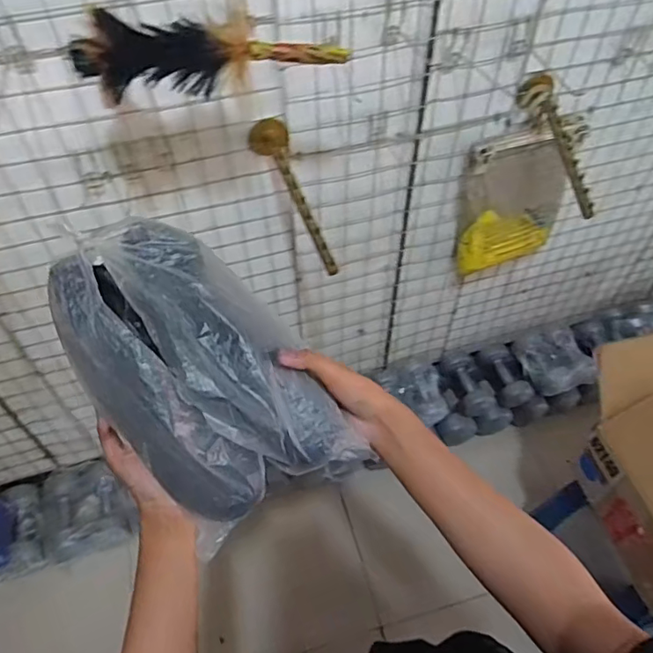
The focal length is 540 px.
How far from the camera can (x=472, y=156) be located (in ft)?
3.506

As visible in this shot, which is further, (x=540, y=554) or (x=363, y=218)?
(x=363, y=218)

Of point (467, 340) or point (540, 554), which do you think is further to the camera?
point (467, 340)

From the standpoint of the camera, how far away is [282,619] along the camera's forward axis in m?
1.408

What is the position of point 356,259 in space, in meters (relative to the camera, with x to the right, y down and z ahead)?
(0.069, -0.153, 1.238)

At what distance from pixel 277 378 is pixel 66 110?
601mm

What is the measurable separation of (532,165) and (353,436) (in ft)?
2.775

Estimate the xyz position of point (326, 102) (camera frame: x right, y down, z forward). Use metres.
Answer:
(-0.001, -0.379, 0.919)

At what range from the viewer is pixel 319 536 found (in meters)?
1.480

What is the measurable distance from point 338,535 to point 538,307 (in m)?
0.887

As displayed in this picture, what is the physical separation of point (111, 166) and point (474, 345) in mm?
1143

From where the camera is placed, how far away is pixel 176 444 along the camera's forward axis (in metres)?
0.439

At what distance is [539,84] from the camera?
1.000 m

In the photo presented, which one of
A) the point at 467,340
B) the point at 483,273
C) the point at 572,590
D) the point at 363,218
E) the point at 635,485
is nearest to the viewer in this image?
the point at 572,590

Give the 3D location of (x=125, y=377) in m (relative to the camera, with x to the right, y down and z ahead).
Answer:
(-0.163, 0.042, 0.440)

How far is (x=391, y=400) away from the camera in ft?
1.618

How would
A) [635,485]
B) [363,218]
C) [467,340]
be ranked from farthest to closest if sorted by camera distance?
[467,340] > [363,218] > [635,485]

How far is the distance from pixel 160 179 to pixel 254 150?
16.8cm

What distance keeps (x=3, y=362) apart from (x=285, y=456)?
3.154 ft

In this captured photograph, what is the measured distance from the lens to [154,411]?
0.441 meters

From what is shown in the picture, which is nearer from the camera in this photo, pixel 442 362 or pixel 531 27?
pixel 531 27

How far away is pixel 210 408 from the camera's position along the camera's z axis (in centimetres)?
45.2

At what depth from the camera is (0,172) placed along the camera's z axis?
84.6cm
